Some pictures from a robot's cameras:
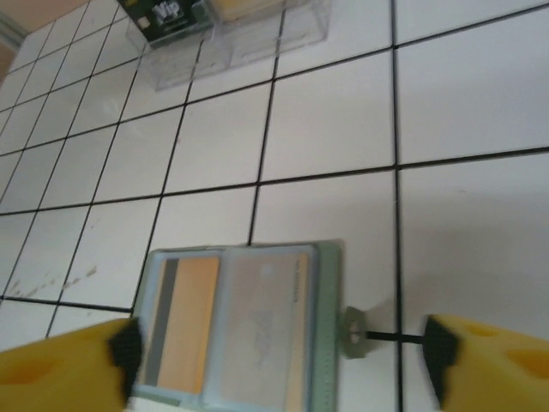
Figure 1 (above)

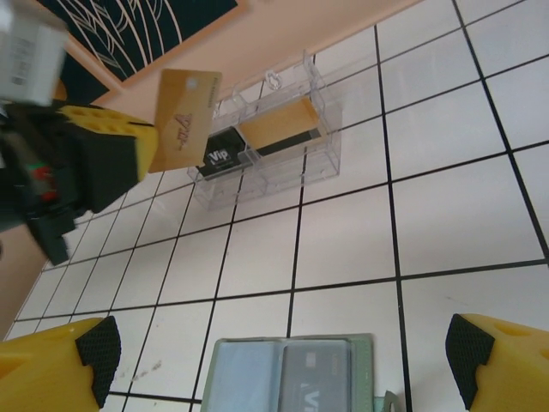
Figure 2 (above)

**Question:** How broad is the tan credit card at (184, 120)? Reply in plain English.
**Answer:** 4.1 cm wide.

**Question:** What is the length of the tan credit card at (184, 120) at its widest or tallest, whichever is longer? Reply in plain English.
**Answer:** Approximately 7.5 cm.

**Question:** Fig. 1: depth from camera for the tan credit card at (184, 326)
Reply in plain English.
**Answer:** I'd say 22.7 cm.

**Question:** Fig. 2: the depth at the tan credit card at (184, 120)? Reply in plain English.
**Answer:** About 25.0 cm.

